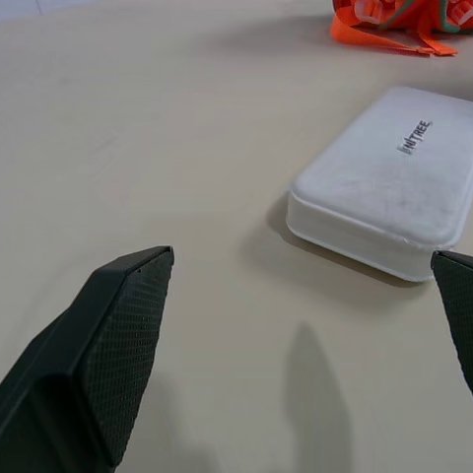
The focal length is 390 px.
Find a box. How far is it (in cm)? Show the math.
Location: (395, 177)
Edges: (329, 146), (471, 203)
Apparent span = √((471 − 329)² + (203 − 146)²) = 153 px
Real span ≈ 7.6 cm
Depth = focal length × real span / apparent span = 390 × 7.6 / 153 = 19.4 cm
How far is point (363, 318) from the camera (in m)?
0.16
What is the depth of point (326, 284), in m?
0.17
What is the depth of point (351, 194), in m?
0.18
